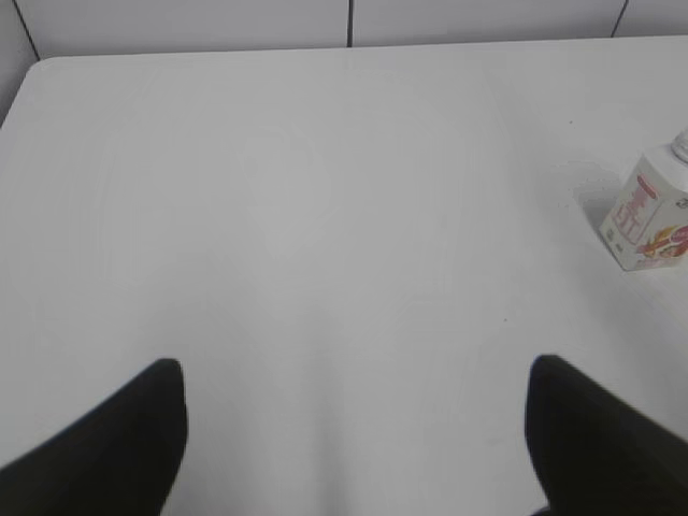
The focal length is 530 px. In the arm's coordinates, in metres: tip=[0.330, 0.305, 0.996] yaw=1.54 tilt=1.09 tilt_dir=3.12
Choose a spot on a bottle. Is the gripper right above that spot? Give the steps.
Bottle: pixel (651, 209)
Spot straight below the gripper: below the image
Offset right in the image ≈ 0.235 m
Offset up in the image ≈ 0.245 m
Image right, in the arm's axes = (cos(yaw), sin(yaw)) = (cos(1.54), sin(1.54)) = (0.031, 1.000)
Image up, in the arm's axes = (-sin(yaw), cos(yaw)) = (-1.000, 0.031)
Move = offset right × image right + offset up × image up = 0.235 × (0.031, 1.000) + 0.245 × (-1.000, 0.031) = (-0.238, 0.243) m
Target = tip + move = (0.330, 0.305) + (-0.238, 0.243) = (0.092, 0.548) m
Distance to move = √((-0.238)² + 0.243²) = 0.340 m
Lined up (within 0.02 m)? 0.340 ≥ 0.02, so no
